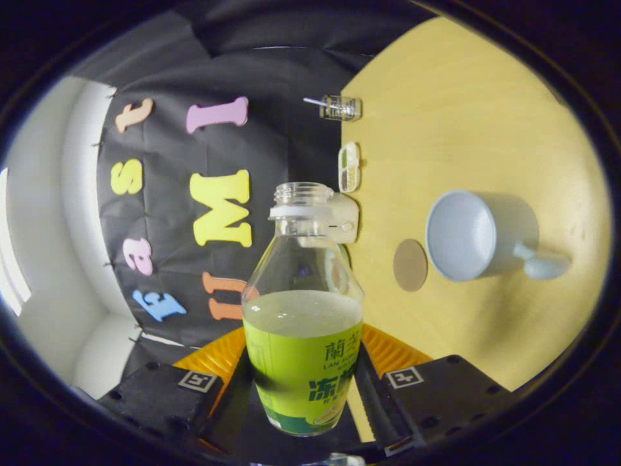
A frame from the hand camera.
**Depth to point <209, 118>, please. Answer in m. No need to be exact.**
Point <209, 118> sits about 0.70 m away.

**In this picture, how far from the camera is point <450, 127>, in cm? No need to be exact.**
About 23 cm.

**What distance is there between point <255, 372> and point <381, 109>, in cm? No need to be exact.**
roughly 64 cm

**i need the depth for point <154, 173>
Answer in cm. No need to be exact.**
Looks like 77 cm.

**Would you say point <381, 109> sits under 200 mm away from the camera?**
Nope

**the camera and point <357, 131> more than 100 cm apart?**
Nope

